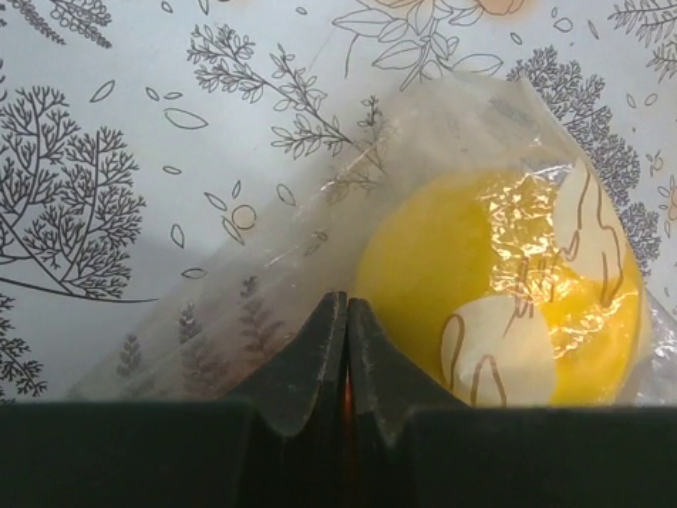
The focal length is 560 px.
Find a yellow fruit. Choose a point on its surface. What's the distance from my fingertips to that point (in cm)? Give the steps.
Where the fingertips would meet: pixel (346, 310), depth: about 14.9 cm
Yellow fruit: pixel (474, 241), depth: about 12.8 cm
Ahead = object depth - fingertip depth = 12.8 - 14.9 = -2.1 cm
Right of the fingertips: about 2.9 cm
Down from the fingertips: about -1.8 cm
Total distance = sqrt(ahead^2 + right^2 + down^2) = sqrt((-2.1)^2 + 2.9^2 + (-1.8)^2) = 4.0 cm
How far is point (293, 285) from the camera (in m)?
0.176
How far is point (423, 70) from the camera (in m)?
0.176
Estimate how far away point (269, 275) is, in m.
0.171
